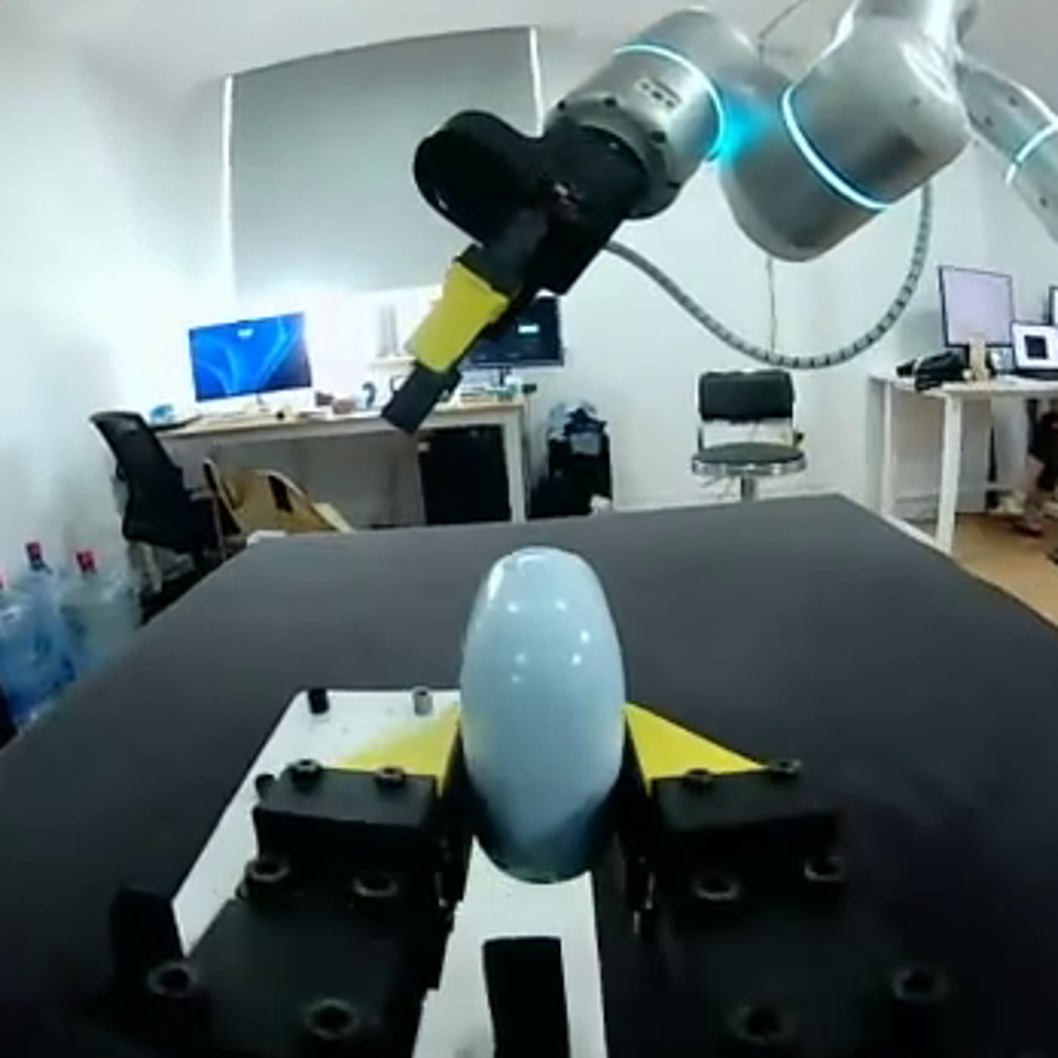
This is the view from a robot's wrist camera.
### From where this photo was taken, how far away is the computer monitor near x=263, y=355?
Estimated at 261.3 cm.

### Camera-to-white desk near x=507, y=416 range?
Close to 219.5 cm.

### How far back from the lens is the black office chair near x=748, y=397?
Estimated at 192.3 cm.

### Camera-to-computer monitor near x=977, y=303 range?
It's about 228.1 cm away.

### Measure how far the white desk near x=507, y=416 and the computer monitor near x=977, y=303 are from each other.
About 209.8 cm apart.

